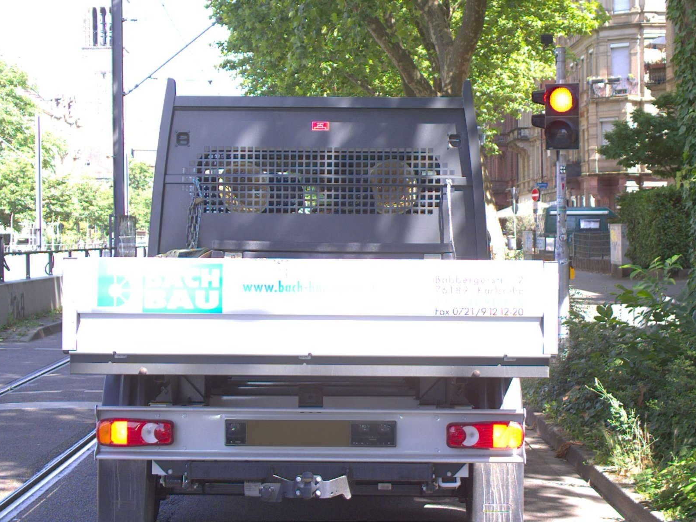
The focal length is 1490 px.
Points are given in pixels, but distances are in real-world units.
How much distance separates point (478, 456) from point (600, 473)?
9.15 ft

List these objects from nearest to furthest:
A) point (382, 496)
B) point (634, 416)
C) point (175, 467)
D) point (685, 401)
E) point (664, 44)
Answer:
point (175, 467)
point (382, 496)
point (634, 416)
point (685, 401)
point (664, 44)

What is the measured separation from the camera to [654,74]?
7877 centimetres

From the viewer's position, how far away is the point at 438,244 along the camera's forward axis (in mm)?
8650

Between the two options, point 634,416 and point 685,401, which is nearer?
point 634,416

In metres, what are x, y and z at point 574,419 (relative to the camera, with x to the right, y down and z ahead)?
(1.67, 1.16, 11.01)

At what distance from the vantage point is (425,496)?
24.3 feet

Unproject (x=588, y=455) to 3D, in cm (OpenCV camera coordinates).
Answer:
(156, 125, 970)

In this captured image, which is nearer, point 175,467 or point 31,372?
point 175,467

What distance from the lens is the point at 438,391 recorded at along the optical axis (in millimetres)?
6893

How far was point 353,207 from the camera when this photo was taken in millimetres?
8624

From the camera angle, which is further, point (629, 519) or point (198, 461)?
point (629, 519)

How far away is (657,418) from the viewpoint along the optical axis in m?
9.82

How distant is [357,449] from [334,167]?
241 centimetres

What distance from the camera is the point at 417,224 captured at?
28.3 ft

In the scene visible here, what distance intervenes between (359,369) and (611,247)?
47.2 m

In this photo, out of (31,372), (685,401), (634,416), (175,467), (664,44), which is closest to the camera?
(175,467)

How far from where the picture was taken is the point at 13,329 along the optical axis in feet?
70.0

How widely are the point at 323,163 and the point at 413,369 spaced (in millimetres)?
3039

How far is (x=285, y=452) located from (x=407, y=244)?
2.26 meters

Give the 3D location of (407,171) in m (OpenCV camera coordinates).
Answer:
(0.35, -0.52, 8.70)

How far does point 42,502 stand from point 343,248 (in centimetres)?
223

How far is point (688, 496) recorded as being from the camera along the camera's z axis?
25.1 feet
